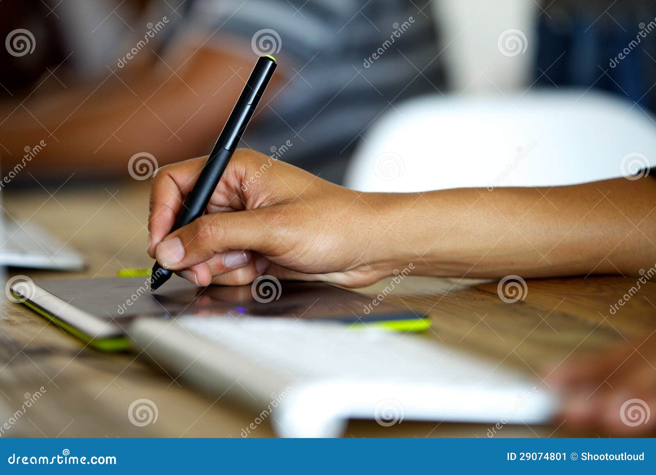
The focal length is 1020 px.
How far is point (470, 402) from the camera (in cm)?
39.2
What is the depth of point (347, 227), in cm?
58.2
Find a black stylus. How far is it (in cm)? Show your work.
Location: (221, 154)
Opposite edges: (150, 288), (270, 56)
Apparent span = sqrt((270 - 150)^2 + (288 - 56)^2) = 261 px
Actual span: about 14.5 cm
Depth = focal length * actual span / apparent span = 1020 * 14.5 / 261 = 56.7 cm
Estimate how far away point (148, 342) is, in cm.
45.1
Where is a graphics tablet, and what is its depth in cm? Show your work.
Location: (188, 299)
Opposite edges: (14, 299), (428, 318)
Apparent span = sqrt((428 - 14)^2 + (318 - 299)^2) = 414 px
Actual span: about 21.0 cm
Depth = focal length * actual span / apparent span = 1020 * 21.0 / 414 = 51.7 cm
